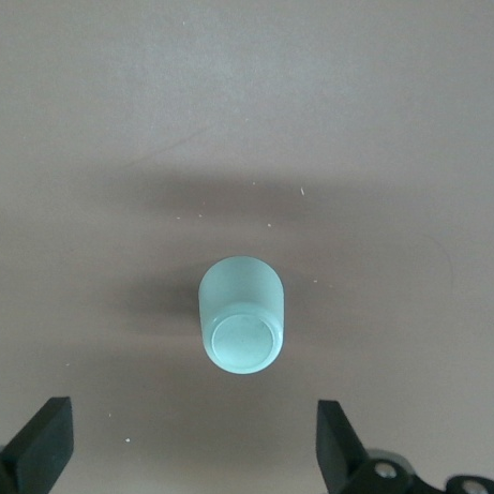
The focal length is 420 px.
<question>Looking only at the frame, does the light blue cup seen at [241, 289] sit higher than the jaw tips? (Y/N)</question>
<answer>Y.</answer>
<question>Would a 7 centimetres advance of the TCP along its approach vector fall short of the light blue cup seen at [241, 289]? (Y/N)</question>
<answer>Y</answer>
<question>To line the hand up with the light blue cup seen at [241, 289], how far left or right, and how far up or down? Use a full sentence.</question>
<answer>The lateral and vertical move bringing the gripper in line with the light blue cup seen at [241, 289] is 2.3 centimetres right and 2.0 centimetres up.</answer>
